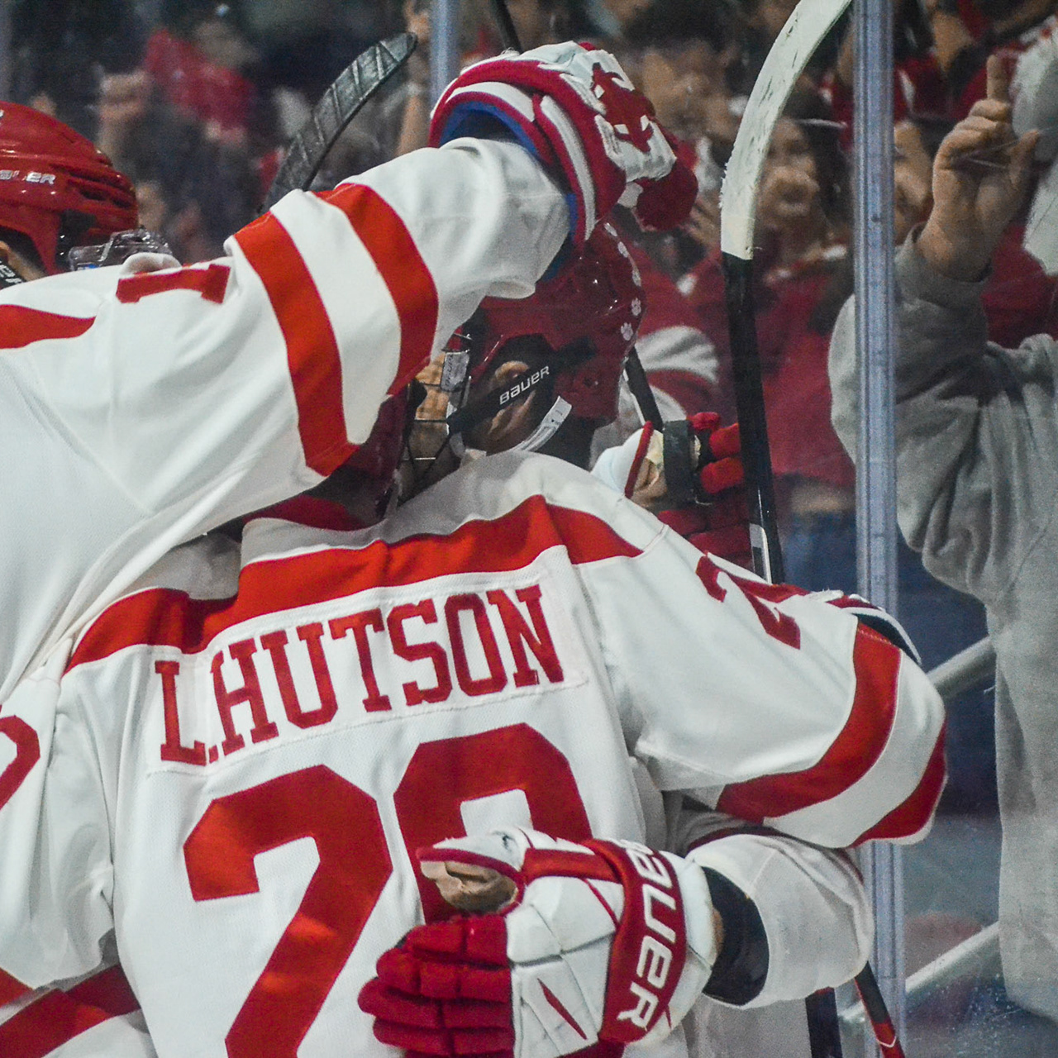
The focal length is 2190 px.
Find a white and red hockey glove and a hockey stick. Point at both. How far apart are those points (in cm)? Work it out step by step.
White and red hockey glove: pixel (575, 132), depth ≈ 188.2 cm
Hockey stick: pixel (337, 113), depth ≈ 251.1 cm
Offset in the image plane ≈ 25.0 cm
Depth offset = 251.1 − 188.2 = 62.9 cm
Distance = √(offset in the image plane² + depth offset²) = √(25.0² + 62.9²) = 67.7 cm
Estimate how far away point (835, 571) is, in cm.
239.0
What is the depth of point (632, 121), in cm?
190.3
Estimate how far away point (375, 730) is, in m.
1.853
